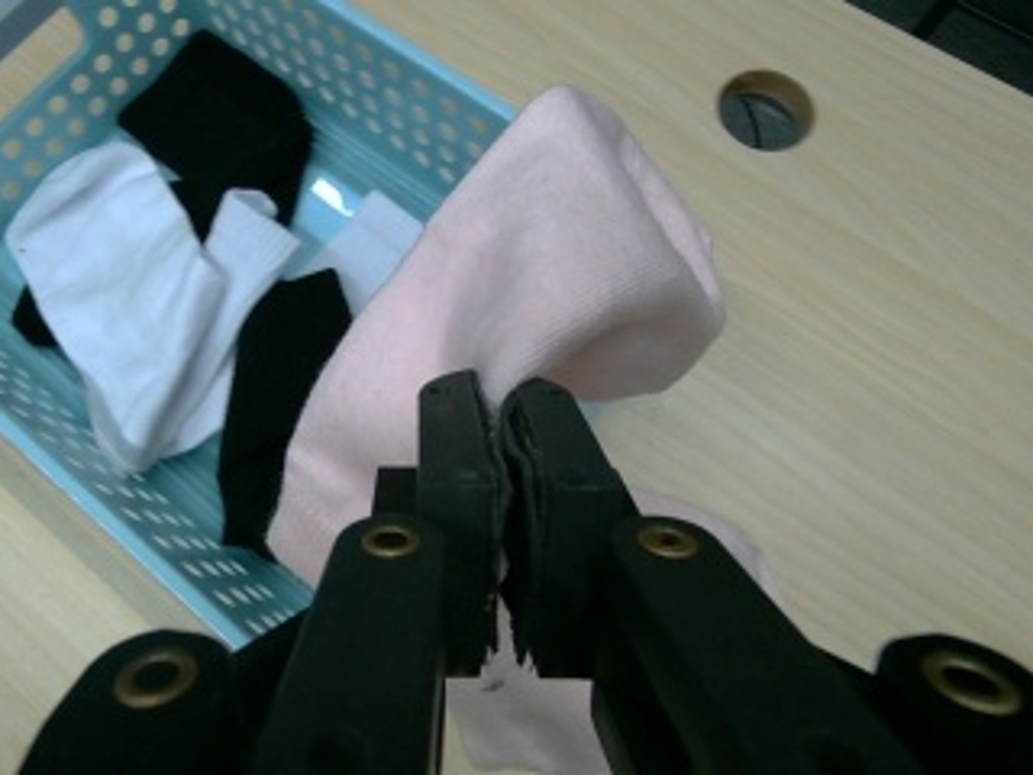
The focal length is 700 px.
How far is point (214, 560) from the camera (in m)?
0.27
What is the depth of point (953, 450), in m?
0.31
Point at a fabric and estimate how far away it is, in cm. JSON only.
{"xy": [146, 295], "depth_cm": 30.7}
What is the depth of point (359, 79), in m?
0.31
